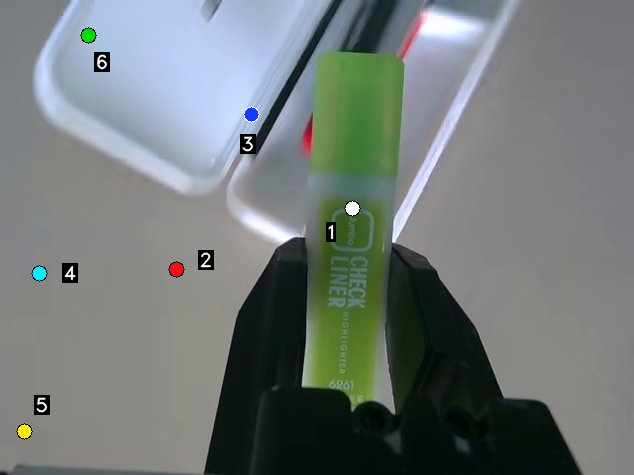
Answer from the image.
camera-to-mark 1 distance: 4.2in.
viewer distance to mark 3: 8.0in.
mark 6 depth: 5.8in.
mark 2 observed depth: 8.4in.
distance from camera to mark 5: 8.5in.
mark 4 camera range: 9.2in.
